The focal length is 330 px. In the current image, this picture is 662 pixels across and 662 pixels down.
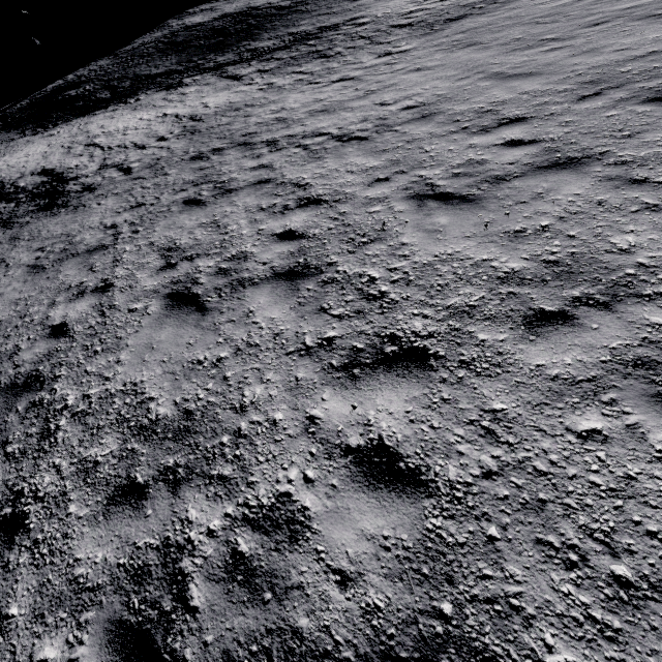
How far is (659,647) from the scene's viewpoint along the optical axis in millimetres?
1590

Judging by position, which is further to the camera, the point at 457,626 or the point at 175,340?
the point at 175,340

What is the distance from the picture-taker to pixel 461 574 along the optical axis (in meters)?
1.97

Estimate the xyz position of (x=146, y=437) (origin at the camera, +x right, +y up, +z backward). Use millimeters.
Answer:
(-1891, -1086, -3391)

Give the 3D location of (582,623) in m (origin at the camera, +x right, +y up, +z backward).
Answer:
(1.30, -1.51, -1.71)

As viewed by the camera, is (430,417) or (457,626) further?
(430,417)

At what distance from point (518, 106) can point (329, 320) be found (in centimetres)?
643

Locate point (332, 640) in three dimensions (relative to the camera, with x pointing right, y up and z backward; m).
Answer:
(0.01, -1.82, -1.94)

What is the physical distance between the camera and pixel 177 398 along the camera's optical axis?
3.63 m

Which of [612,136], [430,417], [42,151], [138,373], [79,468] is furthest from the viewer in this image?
[42,151]

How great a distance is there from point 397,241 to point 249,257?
238cm

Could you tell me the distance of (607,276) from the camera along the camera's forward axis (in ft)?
10.3

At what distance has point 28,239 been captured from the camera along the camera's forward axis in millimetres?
9922

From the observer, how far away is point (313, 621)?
203cm

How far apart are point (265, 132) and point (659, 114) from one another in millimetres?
9795

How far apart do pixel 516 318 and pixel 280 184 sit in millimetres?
5870

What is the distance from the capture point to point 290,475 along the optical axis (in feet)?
8.80

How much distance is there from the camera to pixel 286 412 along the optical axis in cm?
310

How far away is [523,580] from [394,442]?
1.09 metres

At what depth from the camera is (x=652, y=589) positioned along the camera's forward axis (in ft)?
5.64

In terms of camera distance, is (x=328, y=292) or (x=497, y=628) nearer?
(x=497, y=628)

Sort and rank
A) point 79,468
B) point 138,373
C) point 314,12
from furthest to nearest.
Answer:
point 314,12, point 138,373, point 79,468

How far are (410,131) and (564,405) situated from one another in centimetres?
691
